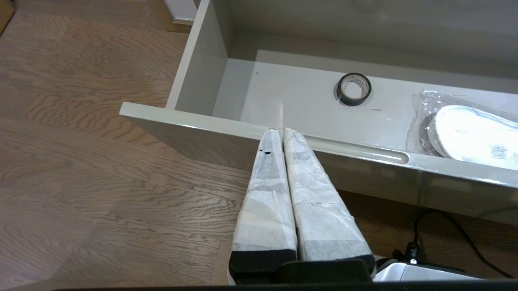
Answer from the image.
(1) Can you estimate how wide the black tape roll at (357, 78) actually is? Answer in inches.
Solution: roughly 2.7 inches
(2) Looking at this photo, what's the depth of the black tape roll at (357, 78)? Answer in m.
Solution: roughly 0.526 meters
